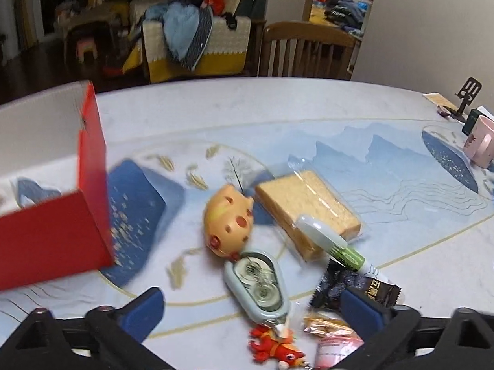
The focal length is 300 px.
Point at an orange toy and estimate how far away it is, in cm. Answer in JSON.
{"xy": [229, 221], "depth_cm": 25.6}
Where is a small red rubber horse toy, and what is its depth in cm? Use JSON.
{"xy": [290, 358], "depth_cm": 22.1}
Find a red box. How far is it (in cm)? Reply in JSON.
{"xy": [58, 237], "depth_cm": 20.6}
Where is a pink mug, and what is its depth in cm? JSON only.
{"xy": [487, 138], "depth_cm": 43.7}
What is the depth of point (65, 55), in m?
2.313
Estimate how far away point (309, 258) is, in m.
0.291
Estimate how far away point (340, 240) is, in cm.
26.7
